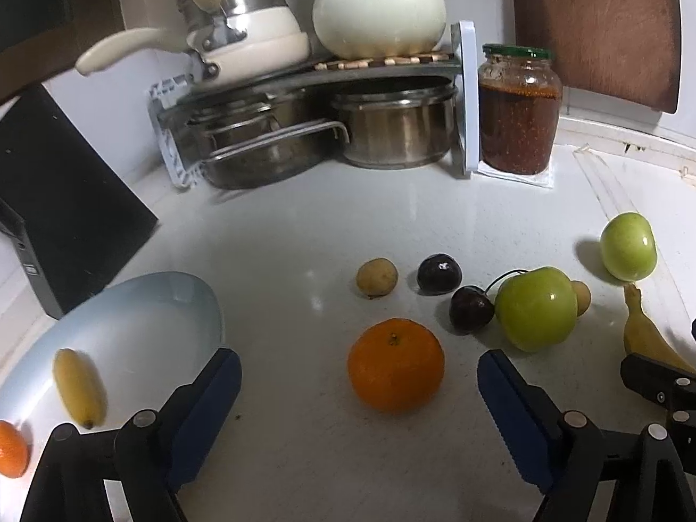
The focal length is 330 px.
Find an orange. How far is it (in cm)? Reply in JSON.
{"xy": [396, 363], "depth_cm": 13.9}
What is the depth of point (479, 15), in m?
0.34
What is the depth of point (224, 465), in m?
0.14
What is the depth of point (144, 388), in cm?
17.3
